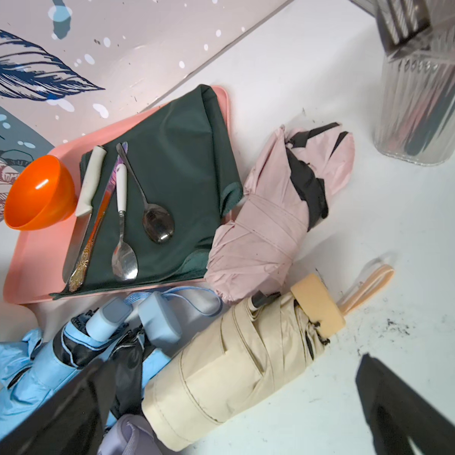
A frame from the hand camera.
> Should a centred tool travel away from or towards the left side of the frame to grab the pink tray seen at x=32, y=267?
towards
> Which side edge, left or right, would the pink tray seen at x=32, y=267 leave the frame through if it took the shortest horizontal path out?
left
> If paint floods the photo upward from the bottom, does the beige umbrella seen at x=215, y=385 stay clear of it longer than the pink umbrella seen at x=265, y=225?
no
